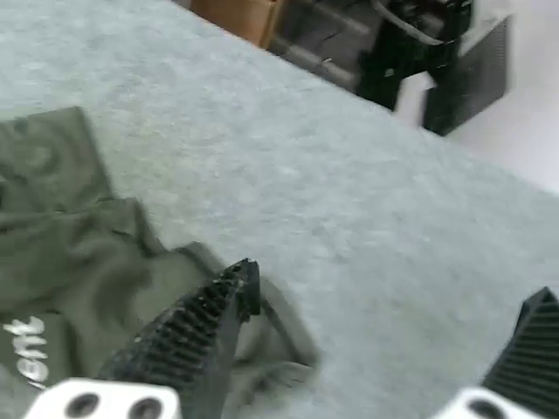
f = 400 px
How far away from the viewer does point (x=216, y=91) sit?
Answer: 34.7 cm
is point (x=245, y=118) further away than 59 cm from cam
Reply YES or NO.
Answer: NO
How far does point (x=177, y=161) lie from the point of view of this shot?
Answer: 32.0 cm
camera to point (x=325, y=164) distance pls
Answer: 34.7 cm
Estimate how far from the lens point (x=348, y=308) is.
Answer: 31.9 cm
Quick one: depth of point (x=241, y=53)?
Answer: 36.2 cm
How far away does point (x=97, y=100) sit from the point where this was shot?
Answer: 31.9 cm
